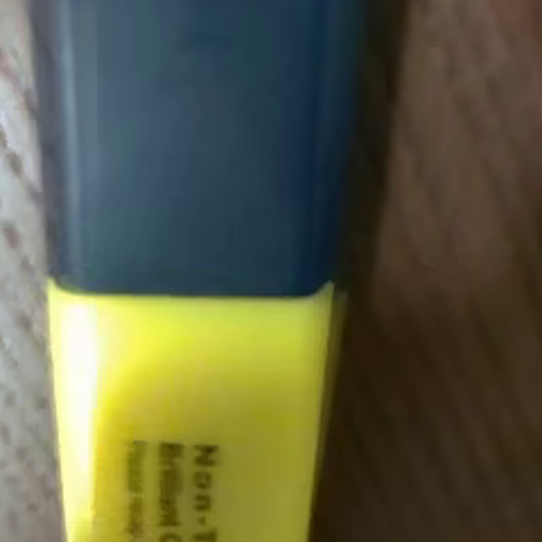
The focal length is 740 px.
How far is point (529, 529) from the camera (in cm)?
8.7
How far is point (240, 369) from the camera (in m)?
0.062
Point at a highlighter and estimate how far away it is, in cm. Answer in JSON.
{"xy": [197, 66], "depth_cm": 5.3}
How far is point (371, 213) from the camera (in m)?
0.072
